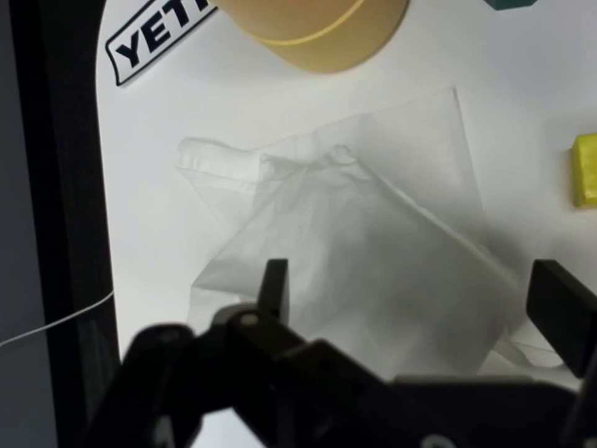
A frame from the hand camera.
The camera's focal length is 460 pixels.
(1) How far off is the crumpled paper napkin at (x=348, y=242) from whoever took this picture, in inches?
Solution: ~8.1 inches
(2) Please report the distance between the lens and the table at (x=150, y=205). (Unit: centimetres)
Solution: ~31.7 centimetres
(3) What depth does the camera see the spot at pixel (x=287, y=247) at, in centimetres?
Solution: ~22.6 centimetres
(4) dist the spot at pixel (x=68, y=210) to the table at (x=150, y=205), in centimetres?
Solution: ~118.5 centimetres
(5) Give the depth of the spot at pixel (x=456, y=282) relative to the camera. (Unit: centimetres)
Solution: ~18.6 centimetres
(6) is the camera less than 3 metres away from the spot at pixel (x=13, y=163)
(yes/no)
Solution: yes
